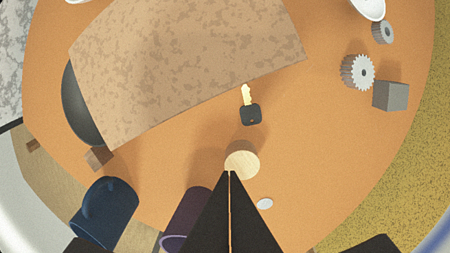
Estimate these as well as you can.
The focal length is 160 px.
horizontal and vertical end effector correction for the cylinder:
13 mm right, then 7 mm up.
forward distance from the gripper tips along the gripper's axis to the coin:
53 mm.
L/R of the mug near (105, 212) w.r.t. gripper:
Left.
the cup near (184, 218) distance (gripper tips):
68 mm.
